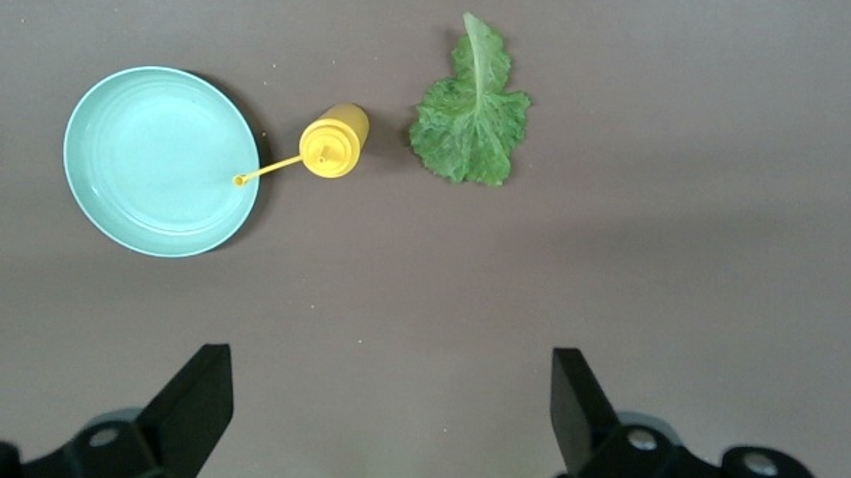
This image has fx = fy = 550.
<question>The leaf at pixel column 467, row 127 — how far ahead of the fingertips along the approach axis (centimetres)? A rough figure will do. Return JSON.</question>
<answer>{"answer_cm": 39}</answer>
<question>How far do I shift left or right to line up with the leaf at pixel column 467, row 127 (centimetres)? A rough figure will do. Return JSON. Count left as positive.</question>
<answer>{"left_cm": -5}</answer>
